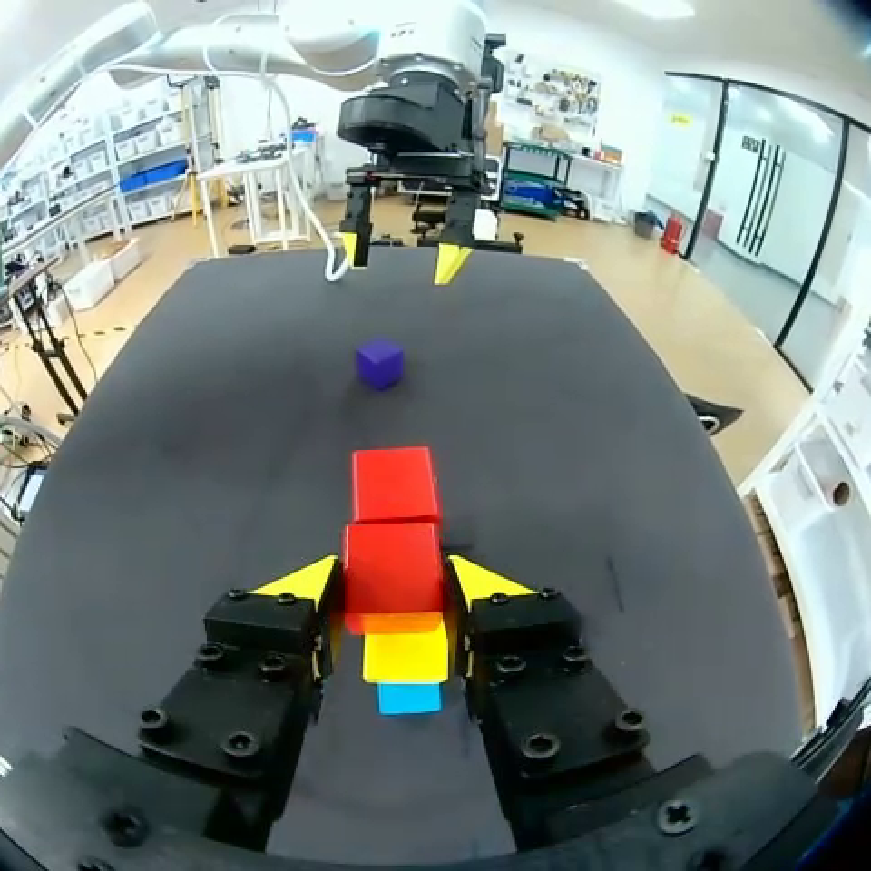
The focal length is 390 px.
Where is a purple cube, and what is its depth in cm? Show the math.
Location: (378, 358)
Endpoints: (379, 340), (379, 389)
Size in pixels = 389 - 340 = 49 px
Real size ≈ 4.4 cm
Depth = focal length × real size / size in pixels = 390 × 4.4 / 49 = 35.0 cm
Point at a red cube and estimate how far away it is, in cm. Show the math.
Location: (392, 481)
Endpoints: (352, 487), (436, 487)
Size in pixels = 436 - 352 = 84 px
Real size ≈ 2.9 cm
Depth = focal length × real size / size in pixels = 390 × 2.9 / 84 = 13.5 cm
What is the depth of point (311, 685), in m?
0.07
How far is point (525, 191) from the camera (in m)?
3.28
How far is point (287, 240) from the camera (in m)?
2.54
